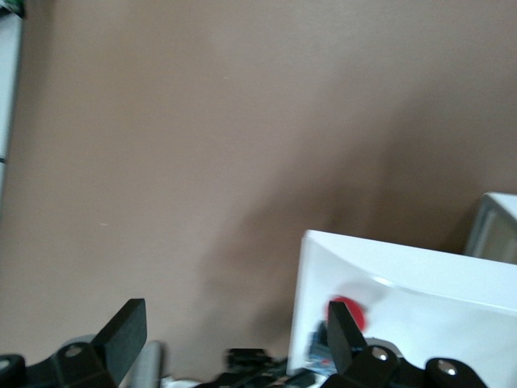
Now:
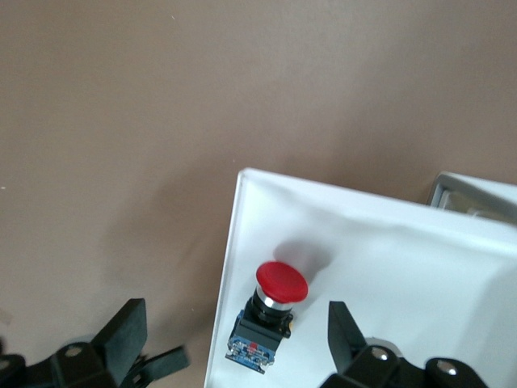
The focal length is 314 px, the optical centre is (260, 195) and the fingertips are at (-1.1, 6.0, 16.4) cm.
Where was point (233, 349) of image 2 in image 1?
[308, 362]
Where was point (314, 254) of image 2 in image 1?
[371, 291]
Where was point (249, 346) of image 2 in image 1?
[321, 361]
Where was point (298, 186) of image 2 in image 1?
[348, 250]
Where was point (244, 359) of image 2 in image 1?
[317, 369]
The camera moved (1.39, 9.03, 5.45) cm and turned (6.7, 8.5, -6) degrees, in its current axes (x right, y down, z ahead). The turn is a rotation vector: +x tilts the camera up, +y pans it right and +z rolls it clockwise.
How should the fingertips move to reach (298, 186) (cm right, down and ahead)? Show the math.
In image 1: (348, 250)
Lens distortion: small
Corrected for the turn = (348, 250) rotated by (-6.7, -8.5, 6) degrees = (293, 293)
Shift in y = 293 - 186 = 107 px
Pixels from centre = 293 - 195 = 98 px
Depth = (focal length × move down - pixels from centre × move ahead) / shift = (314 × 9.03 - 98 × 5.45) / 107 = (2835.42 - 534.1) / 107 = 2301.32 / 107 = 21.5 cm
Right of the camera = (x - centre x) × depth / focal length = (298 - 260) × 21.5 / 314 = 2.6 cm
Down from the camera = (y - centre y) × depth / focal length = (186 - 195) × 21.5 / 314 = -0.6 cm
From the fingertips = (right, down, depth) - fingertips = (2.6, -0.6, 21.5) - (-1.1, 6.0, 16.4) = (3.7, -6.6, 5.1) cm
If I closed now, would that point be between the fingertips? no
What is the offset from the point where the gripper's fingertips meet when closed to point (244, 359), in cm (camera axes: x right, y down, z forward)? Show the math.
In image 1: (317, 369)
Lens distortion: small
Corrected for the turn = (317, 369) rotated by (-6.7, -8.5, 6) degrees = (251, 421)
Shift in y = 421 - 359 = 62 px
Pixels from centre = 421 - 195 = 226 px
Depth = (focal length × move down - pixels from centre × move ahead) / shift = (314 × 9.03 - 226 × 5.45) / 62 = (2835.42 - 1231.7) / 62 = 1603.72 / 62 = 25.9 cm
Right of the camera = (x - centre x) × depth / focal length = (244 - 260) × 25.9 / 314 = -1.3 cm
Down from the camera = (y - centre y) × depth / focal length = (359 - 195) × 25.9 / 314 = 13.5 cm
From the fingertips = (right, down, depth) - fingertips = (-1.3, 13.5, 25.9) - (-1.1, 6.0, 16.4) = (-0.2, 7.5, 9.5) cm
If I closed now, would that point be between the fingertips? no
